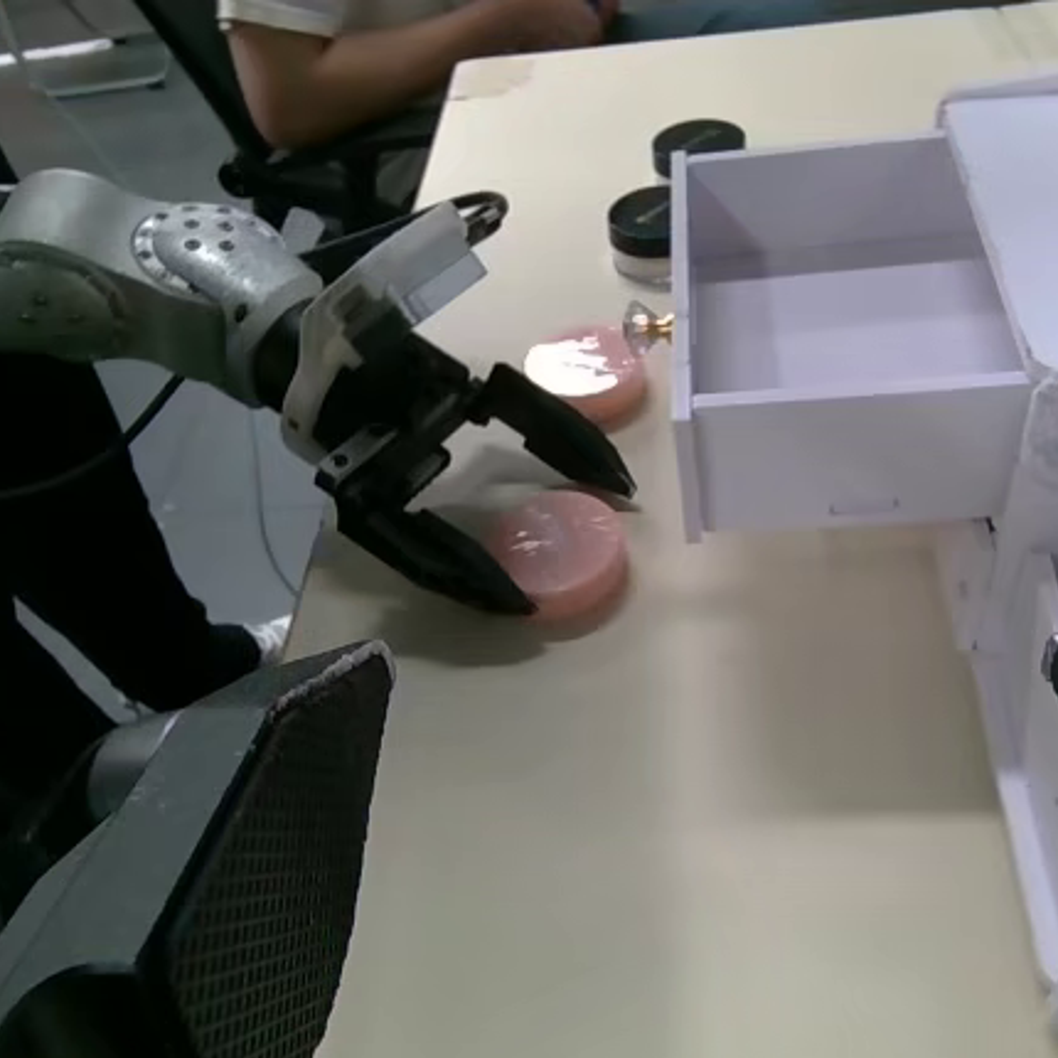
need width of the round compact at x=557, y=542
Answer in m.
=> 0.043 m.
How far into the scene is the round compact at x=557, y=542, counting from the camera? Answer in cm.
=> 34.9 cm.
